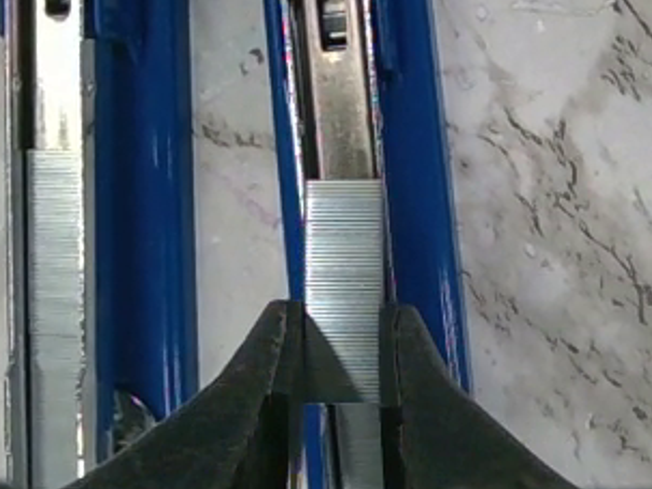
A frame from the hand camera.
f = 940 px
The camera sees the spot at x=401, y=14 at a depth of 6.9 inches.
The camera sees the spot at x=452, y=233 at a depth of 7.4 inches.
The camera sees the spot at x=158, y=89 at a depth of 7.5 inches.
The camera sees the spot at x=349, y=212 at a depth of 6.4 inches.
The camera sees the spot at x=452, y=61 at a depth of 7.4 inches.
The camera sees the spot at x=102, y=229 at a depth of 7.2 inches.
